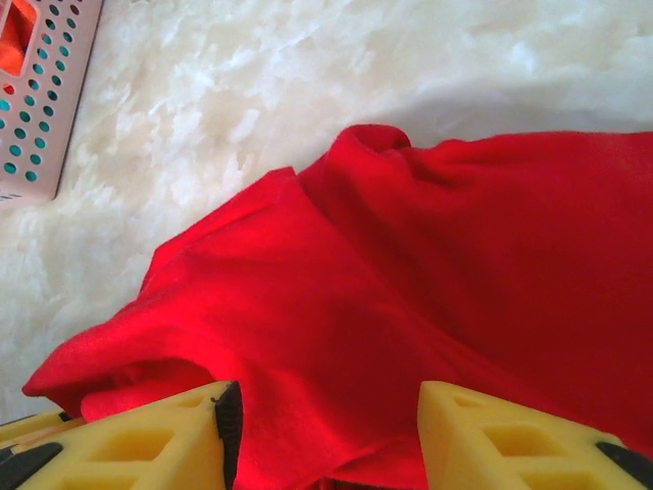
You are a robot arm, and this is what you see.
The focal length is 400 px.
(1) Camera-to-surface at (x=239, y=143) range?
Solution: 25 centimetres
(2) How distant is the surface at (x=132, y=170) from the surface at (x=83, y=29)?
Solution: 18 centimetres
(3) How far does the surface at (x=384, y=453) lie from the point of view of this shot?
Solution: 12 centimetres
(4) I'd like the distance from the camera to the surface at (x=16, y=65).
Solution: 31 centimetres
